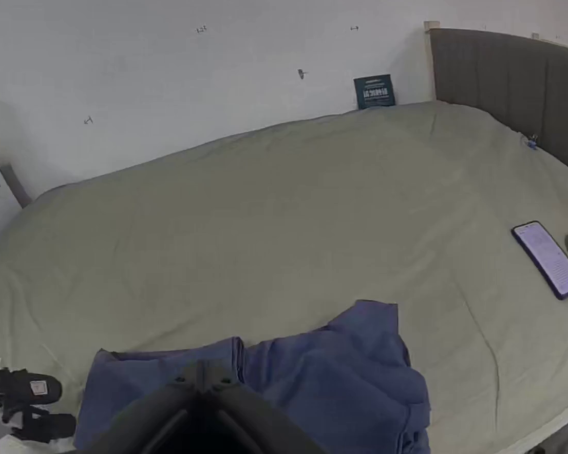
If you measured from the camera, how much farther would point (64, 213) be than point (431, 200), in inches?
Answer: about 12 inches
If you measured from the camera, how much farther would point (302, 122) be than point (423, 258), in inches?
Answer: about 27 inches
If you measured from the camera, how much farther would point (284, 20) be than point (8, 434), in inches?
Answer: about 32 inches
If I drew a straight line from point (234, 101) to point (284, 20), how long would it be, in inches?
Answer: about 16 inches
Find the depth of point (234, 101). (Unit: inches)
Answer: about 45 inches
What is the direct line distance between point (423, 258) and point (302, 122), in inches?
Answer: about 33 inches
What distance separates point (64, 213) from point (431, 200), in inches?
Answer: about 44 inches
